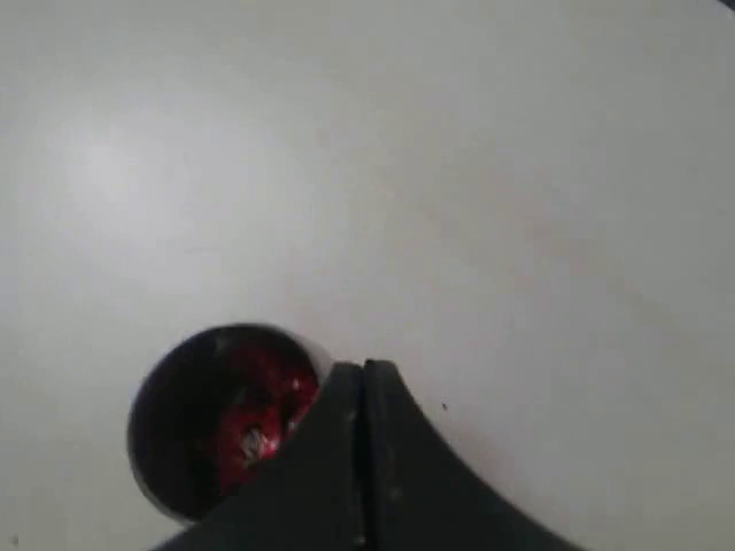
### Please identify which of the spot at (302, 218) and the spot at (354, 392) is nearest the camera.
Of the spot at (302, 218) and the spot at (354, 392), the shallower in depth is the spot at (354, 392).

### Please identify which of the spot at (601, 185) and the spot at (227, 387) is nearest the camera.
Of the spot at (601, 185) and the spot at (227, 387), the shallower in depth is the spot at (227, 387).

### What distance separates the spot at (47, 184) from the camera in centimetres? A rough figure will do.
The distance from the camera to the spot at (47, 184) is 31 centimetres.

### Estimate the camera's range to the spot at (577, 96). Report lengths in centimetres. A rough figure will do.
The distance between the lens and the spot at (577, 96) is 30 centimetres.

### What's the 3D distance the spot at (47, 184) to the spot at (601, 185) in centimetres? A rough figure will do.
As the crow flies, the spot at (47, 184) to the spot at (601, 185) is 29 centimetres.

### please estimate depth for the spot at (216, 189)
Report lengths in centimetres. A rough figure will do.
The spot at (216, 189) appears at a camera distance of 30 centimetres.

